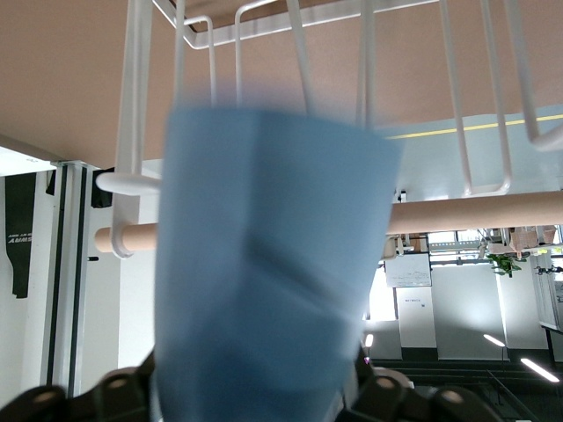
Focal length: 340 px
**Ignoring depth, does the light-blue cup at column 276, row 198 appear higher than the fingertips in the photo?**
yes

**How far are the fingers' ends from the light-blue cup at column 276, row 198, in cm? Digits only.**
10.9

